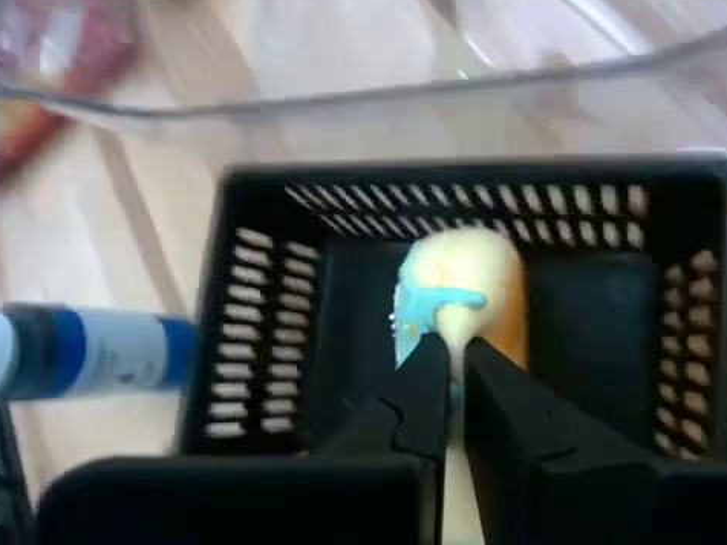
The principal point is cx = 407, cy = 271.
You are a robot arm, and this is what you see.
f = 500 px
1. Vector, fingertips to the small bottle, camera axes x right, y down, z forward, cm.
[-13.7, 0.8, 5.4]
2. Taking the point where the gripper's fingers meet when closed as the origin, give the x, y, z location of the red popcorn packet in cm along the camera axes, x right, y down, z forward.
[-22.4, -16.0, 19.4]
